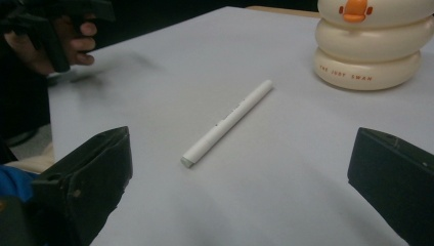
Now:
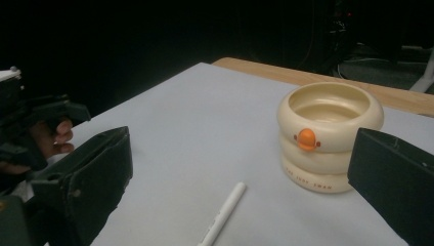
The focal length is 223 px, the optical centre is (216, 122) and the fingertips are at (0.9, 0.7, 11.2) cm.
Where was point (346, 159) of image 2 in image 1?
[400, 37]
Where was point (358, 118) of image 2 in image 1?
out of view
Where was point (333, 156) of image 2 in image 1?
[384, 34]
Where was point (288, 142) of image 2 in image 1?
[328, 28]
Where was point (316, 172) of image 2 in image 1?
[358, 61]
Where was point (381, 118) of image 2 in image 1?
out of view
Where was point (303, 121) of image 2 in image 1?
out of view
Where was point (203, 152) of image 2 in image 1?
[227, 64]
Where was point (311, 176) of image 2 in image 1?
[350, 67]
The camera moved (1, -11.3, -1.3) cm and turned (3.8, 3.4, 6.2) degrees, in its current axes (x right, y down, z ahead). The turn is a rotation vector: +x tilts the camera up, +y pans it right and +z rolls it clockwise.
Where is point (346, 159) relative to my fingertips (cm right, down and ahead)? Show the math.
Same point in image 1: (400, 37)
Lens distortion: small
With the camera's turn undone = (400, 37) rotated by (-3.8, -3.4, -6.2) degrees = (366, 40)
Parallax in y = 40 − 159 = -119 px
Pixels from centre = 40 − 122 = -82 px
Depth = (focal length × move down − pixels from centre × move ahead) ÷ parallax = (223 × (-11.3) − (-82) × (-1.3)) ÷ (-119) = (-2519.9 − 106.6) ÷ (-119) = -2626.5 ÷ (-119) = 22.1 cm
Right of the camera = (x − centre x) × depth ÷ focal length = (346 − 216) × 22.1 ÷ 223 = 12.9 cm
Down from the camera = (y − centre y) × depth ÷ focal length = (159 − 122) × 22.1 ÷ 223 = 3.7 cm
Offset = (right, down, depth) − fingertips = (12.9, 3.7, 22.1) − (0.9, 0.7, 11.2) = (12.0, 3.0, 10.9) cm
Between the fingers? no
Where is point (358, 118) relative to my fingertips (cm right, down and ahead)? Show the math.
Same point in image 1: out of view, so can't triangulate
Depth by eye ≈ 20.6 cm
Right of the camera = (x − centre x) × depth ÷ focal length = (358 − 216) × 20.6 ÷ 223 = 13.1 cm
Down from the camera = (y − centre y) × depth ÷ focal length = (118 − 122) × 20.6 ÷ 223 = -0.4 cm
Offset = (right, down, depth) − fingertips = (13.1, -0.4, 20.6) − (0.9, 0.7, 11.2) = (12.2, -1.1, 9.4) cm
Between the fingers? no
